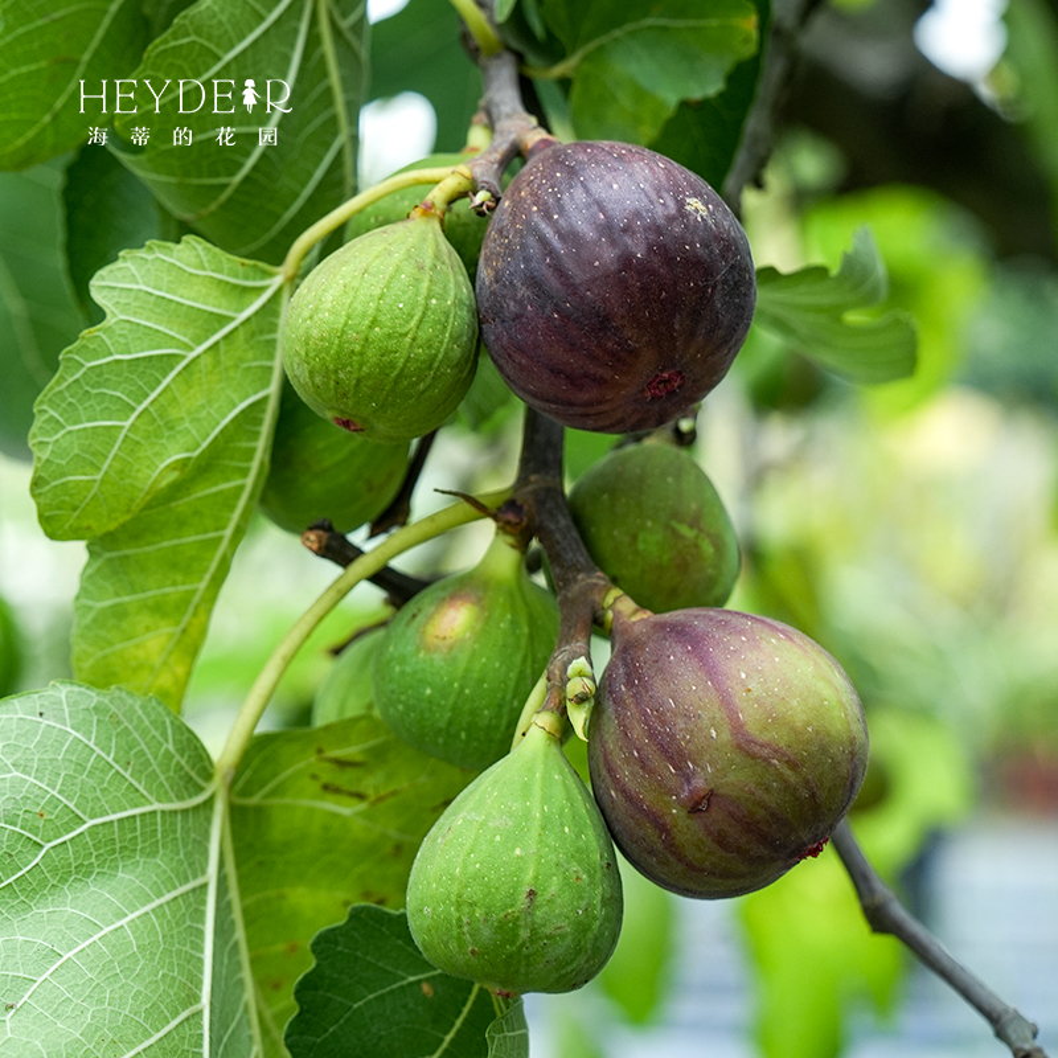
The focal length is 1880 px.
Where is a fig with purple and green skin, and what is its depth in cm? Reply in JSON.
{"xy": [614, 286], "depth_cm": 31.3}
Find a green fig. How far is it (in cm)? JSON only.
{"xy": [519, 878], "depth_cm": 30.7}
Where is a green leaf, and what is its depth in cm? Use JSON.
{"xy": [158, 455], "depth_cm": 38.5}
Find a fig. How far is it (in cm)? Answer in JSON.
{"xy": [722, 747], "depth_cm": 30.5}
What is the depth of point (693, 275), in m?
0.317
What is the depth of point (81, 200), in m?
0.464
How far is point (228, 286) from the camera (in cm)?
38.8
